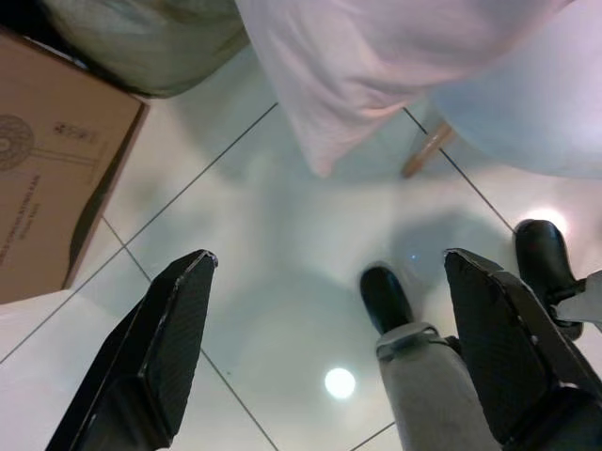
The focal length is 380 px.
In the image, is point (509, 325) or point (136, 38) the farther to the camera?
point (136, 38)

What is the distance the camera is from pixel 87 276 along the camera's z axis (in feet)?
2.73

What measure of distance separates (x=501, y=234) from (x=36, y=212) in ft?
2.71

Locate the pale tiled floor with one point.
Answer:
(255, 272)

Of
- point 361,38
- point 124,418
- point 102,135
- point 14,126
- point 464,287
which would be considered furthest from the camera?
point 102,135

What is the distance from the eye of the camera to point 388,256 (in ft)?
2.31

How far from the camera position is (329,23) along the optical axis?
176 mm

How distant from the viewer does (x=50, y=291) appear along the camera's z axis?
0.81 m

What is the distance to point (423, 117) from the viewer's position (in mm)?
685

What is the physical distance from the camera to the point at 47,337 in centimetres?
85.2

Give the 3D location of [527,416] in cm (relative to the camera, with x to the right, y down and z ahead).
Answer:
(4.1, 3.5, 7.0)

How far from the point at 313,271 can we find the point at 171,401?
0.66 meters

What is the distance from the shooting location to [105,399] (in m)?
0.06

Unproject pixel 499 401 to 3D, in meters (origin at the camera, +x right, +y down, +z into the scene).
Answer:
(0.041, 0.037, 0.079)

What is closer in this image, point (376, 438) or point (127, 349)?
point (127, 349)

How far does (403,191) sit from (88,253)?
0.68m

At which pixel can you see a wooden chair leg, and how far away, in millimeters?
[424,151], 658 millimeters

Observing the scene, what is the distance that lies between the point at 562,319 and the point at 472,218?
207 mm

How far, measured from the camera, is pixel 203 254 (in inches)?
4.24
